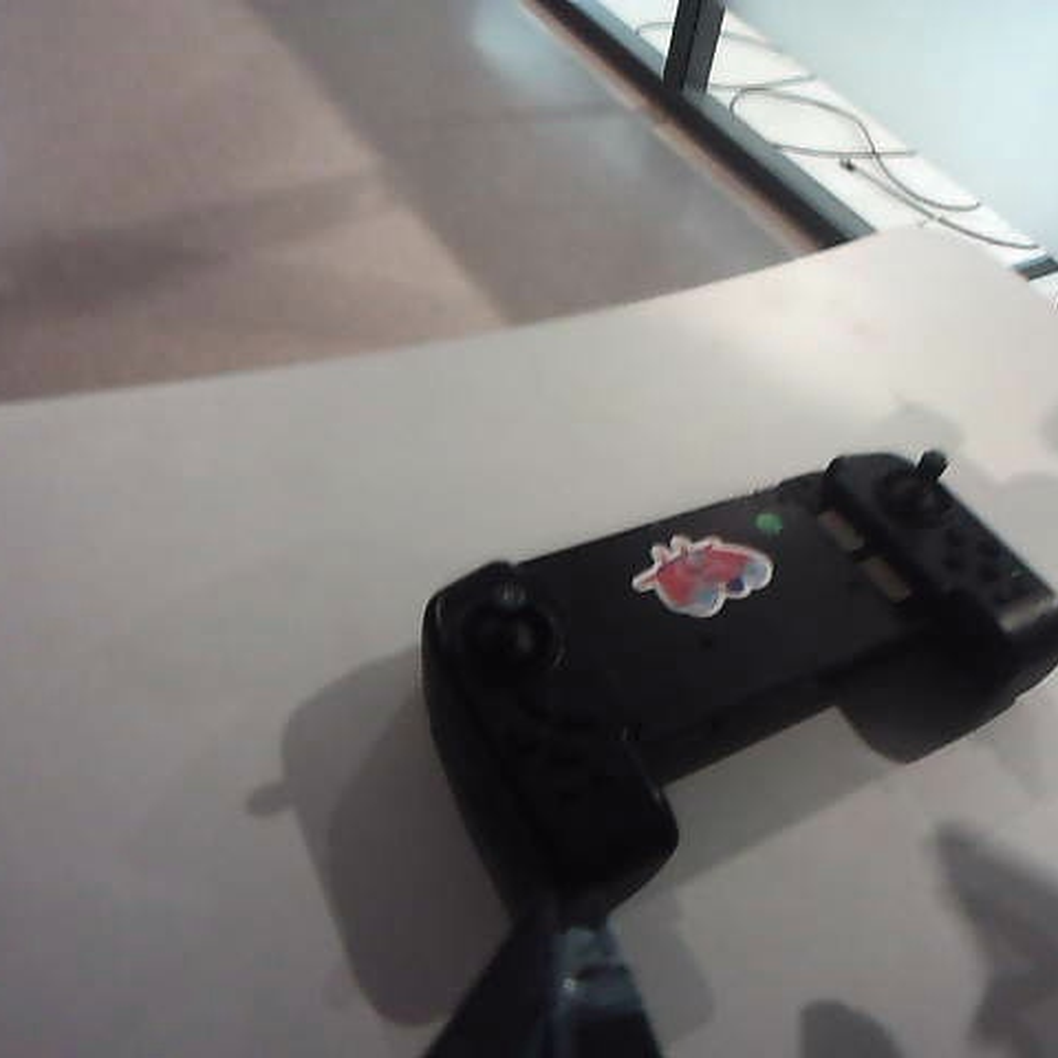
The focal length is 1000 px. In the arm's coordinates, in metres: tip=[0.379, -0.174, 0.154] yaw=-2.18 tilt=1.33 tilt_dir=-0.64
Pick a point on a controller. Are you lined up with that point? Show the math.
Controller: pixel (728, 640)
Where the gripper would land, going straight down: below the picture
Gap right in the picture ≈ 0.050 m
Gap up in the picture ≈ 0.174 m
Picture right, in the arm's axes = (cos(yaw), sin(yaw)) = (cos(-2.18), sin(-2.18)) = (-0.572, -0.820)
Picture up, in the arm's axes = (-sin(yaw), cos(yaw)) = (0.820, -0.572)
Move = gap right × picture right + gap up × picture up = 0.050 × (-0.572, -0.820) + 0.174 × (0.820, -0.572) = (0.114, -0.141) m
New position = tip + move = (0.379, -0.174) + (0.114, -0.141) = (0.493, -0.315) m
Distance to move = √(0.114² + (-0.141)²) = 0.181 m
Lined up (within 0.02 m)? 0.181 ≥ 0.02, so no
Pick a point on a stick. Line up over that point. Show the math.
Stick: pixel (514, 631)
Where the gripper would land, going straight down: below the picture
Gap right in the picture ≈ -0.018 m
Gap up in the picture ≈ 0.153 m
Picture right, in the arm's axes = (cos(yaw), sin(yaw)) = (cos(-2.18), sin(-2.18)) = (-0.572, -0.820)
Picture up, in the arm's axes = (-sin(yaw), cos(yaw)) = (0.820, -0.572)
Move = gap right × picture right + gap up × picture up = -0.018 × (-0.572, -0.820) + 0.153 × (0.820, -0.572) = (0.136, -0.073) m
New position = tip + move = (0.379, -0.174) + (0.136, -0.073) = (0.515, -0.247) m
Distance to move = √(0.136² + (-0.073)²) = 0.154 m
Lined up to begin with (within 0.02 m)? 0.154 ≥ 0.02, so no
